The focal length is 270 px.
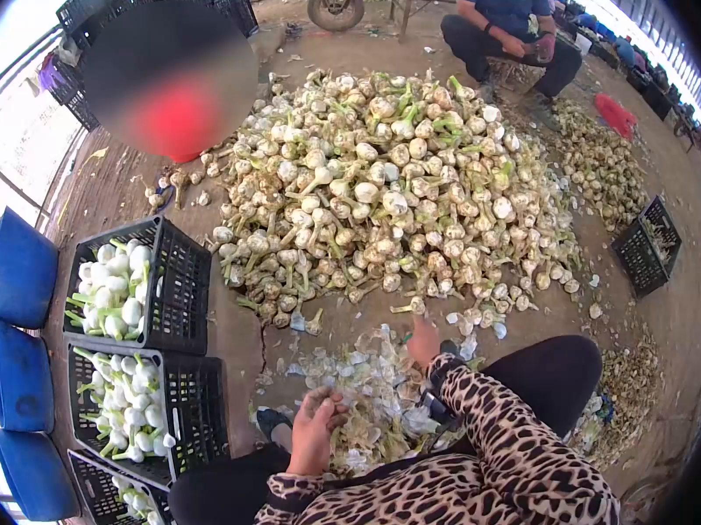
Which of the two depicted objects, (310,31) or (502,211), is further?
(310,31)

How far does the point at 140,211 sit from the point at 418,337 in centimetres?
94.0

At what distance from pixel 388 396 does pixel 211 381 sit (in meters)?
0.41

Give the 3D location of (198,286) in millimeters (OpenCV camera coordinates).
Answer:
(-374, 60, 591)

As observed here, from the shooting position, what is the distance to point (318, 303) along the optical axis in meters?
0.72

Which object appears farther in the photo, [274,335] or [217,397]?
[274,335]

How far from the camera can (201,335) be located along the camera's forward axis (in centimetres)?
56.0

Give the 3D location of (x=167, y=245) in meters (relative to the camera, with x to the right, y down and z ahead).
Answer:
(-0.386, -0.035, 0.475)

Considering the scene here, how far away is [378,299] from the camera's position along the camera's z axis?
723 mm

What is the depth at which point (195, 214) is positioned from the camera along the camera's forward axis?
0.70 meters

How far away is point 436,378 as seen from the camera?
432mm

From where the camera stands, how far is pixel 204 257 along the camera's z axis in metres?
0.63

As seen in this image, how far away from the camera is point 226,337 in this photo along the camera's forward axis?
58.4cm

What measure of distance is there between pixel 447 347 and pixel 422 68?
1.22 m

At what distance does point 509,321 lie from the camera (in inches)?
27.52

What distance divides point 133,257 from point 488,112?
1.00 metres

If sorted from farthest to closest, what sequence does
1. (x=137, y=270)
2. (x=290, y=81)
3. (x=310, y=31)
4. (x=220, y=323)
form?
1. (x=310, y=31)
2. (x=290, y=81)
3. (x=220, y=323)
4. (x=137, y=270)

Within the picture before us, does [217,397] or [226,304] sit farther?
[226,304]

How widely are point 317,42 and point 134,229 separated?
152.2 centimetres

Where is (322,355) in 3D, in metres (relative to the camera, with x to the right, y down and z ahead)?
(-0.070, 0.240, 0.665)

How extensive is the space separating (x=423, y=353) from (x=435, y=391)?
3.27 inches

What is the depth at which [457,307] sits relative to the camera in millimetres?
703

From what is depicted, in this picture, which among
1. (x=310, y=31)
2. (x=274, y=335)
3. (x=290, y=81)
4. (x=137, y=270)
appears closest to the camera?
(x=137, y=270)
